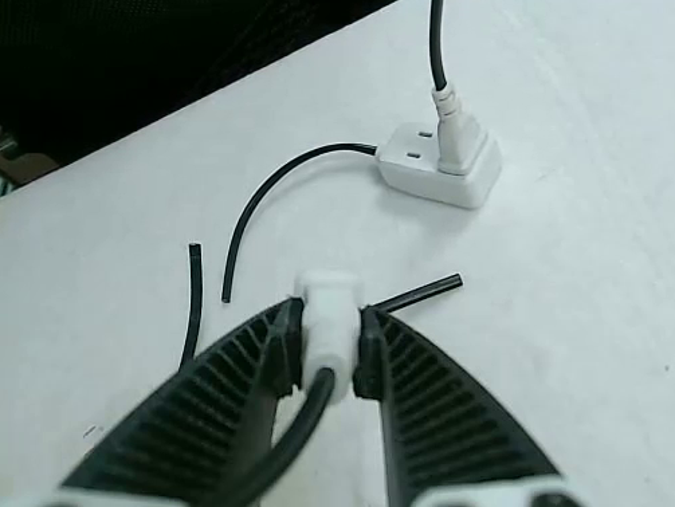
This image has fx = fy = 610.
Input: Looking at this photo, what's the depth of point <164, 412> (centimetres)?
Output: 9.8 centimetres.
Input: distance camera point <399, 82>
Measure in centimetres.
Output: 31.8 centimetres.
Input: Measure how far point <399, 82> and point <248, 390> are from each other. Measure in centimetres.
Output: 24.4 centimetres.
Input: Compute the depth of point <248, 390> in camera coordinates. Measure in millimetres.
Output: 108 millimetres.
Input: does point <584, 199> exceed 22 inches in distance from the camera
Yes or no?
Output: No.
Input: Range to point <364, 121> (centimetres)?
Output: 31.5 centimetres.
